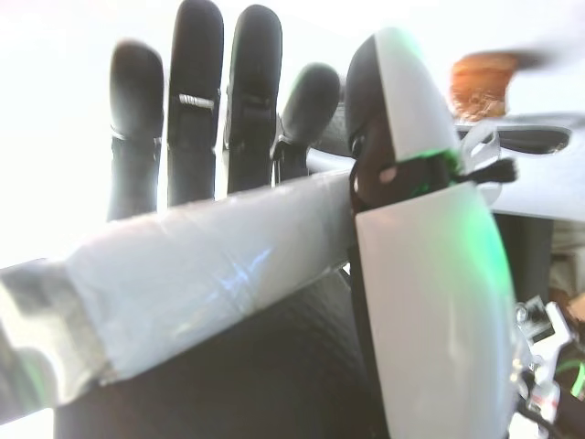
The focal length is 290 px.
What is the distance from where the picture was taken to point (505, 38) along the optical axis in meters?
0.172

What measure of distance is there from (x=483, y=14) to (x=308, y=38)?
0.115 meters

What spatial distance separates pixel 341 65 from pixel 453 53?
3.33 inches

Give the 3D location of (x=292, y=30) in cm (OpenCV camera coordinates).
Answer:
(-0.1, -15.1, 20.9)

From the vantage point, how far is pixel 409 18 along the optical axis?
0.176m

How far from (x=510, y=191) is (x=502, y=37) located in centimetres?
36.9

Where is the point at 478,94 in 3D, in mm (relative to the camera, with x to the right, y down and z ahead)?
(129, -99, 197)

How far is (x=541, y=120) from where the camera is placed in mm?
249

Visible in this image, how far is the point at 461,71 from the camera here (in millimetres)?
199

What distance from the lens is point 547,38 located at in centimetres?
16.3

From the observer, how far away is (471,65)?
195 mm

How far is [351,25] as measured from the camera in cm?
19.2

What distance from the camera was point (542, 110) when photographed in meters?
0.234

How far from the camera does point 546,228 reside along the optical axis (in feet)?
3.105

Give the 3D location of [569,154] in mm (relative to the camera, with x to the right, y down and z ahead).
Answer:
(296, -87, 294)
